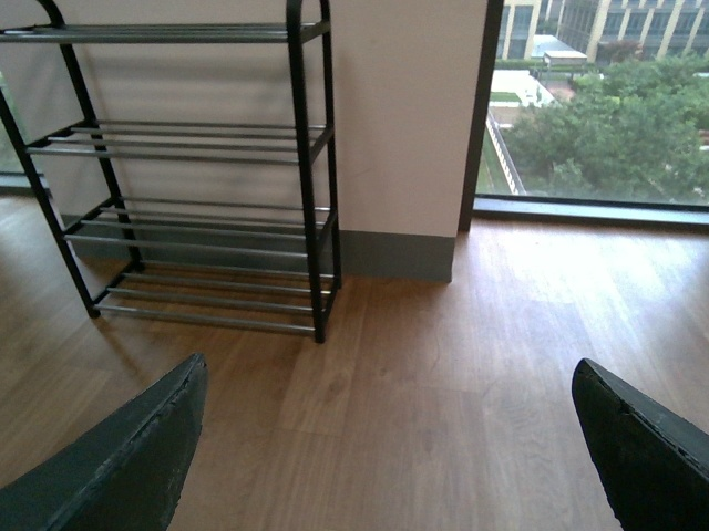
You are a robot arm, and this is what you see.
Question: What's the range from the camera to point [551, 195]?
Answer: roughly 135.1cm

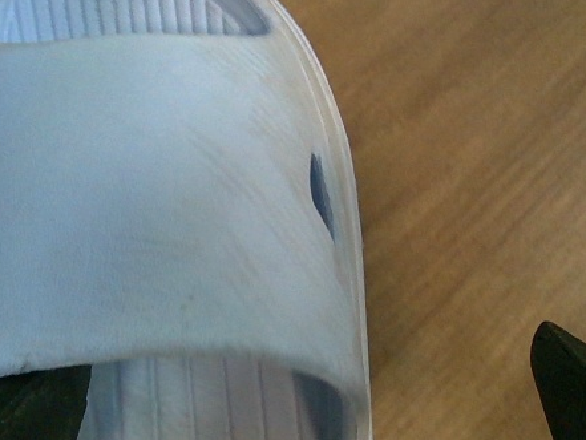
Question: What's the range from the camera to point [237, 124]?
Answer: roughly 9.9cm

